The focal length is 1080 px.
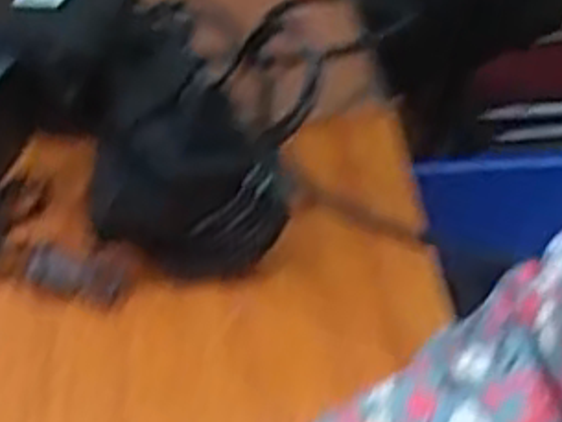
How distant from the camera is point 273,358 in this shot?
412mm

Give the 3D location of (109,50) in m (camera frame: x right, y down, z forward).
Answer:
(-0.071, -0.067, 0.448)

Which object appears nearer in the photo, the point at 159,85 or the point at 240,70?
the point at 159,85

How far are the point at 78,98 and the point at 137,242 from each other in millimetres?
66

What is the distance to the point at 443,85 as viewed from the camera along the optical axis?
1037mm

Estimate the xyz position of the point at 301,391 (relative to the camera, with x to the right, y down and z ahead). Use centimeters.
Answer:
(0.7, 6.6, 39.7)

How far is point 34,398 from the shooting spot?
391 mm

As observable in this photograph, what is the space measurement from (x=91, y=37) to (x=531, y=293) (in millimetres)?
223

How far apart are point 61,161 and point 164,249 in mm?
86

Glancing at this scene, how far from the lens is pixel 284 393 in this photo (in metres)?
0.396

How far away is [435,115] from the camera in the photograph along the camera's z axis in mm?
1055

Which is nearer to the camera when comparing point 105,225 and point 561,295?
point 561,295

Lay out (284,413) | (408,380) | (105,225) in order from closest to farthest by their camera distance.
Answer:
1. (408,380)
2. (284,413)
3. (105,225)

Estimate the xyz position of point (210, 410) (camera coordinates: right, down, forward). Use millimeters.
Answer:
(-25, 72, 388)

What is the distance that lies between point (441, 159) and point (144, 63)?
624 millimetres

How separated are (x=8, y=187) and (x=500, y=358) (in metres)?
0.268

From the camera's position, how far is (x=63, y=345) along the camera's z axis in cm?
41.0

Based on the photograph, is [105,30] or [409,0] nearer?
[105,30]

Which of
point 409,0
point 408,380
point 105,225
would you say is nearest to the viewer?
point 408,380

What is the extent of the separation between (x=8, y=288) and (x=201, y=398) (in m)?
0.098

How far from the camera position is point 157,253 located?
1.439ft

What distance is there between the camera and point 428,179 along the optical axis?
1039 mm

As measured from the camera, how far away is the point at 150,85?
0.439m
